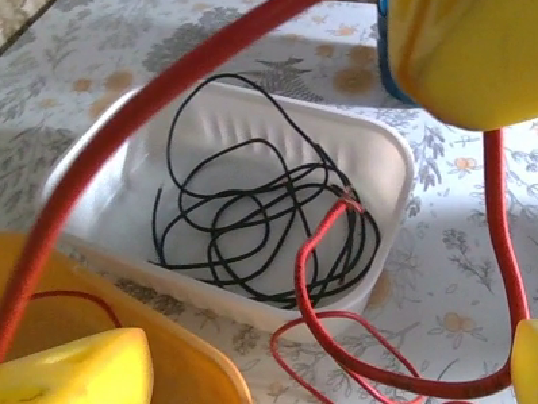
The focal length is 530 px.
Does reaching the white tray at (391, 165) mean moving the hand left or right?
That's right.
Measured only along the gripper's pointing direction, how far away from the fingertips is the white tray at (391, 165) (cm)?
About 26.7 cm along the axis.
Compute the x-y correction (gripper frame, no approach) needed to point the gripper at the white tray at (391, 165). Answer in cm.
You'd move 4.7 cm right and 9.7 cm down.
